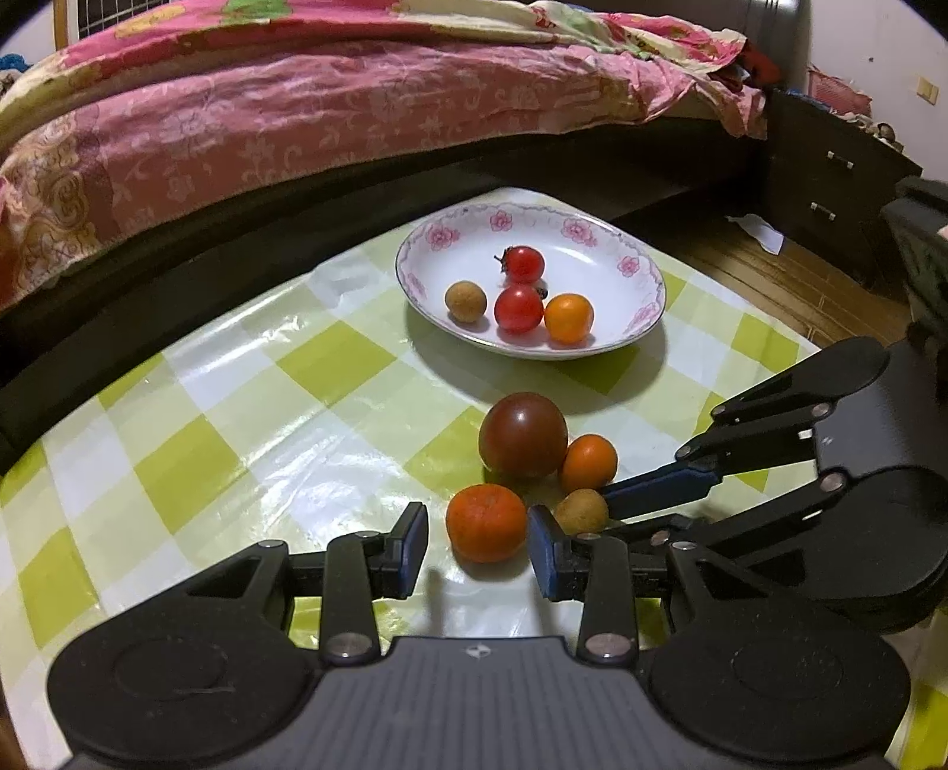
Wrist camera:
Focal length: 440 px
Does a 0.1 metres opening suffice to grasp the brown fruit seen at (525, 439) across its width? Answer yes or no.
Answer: Yes.
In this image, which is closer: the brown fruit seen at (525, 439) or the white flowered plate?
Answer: The brown fruit.
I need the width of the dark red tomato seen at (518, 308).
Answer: 0.029 metres.
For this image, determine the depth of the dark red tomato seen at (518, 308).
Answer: 0.254 metres.
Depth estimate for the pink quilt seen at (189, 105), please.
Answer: 0.195 metres.
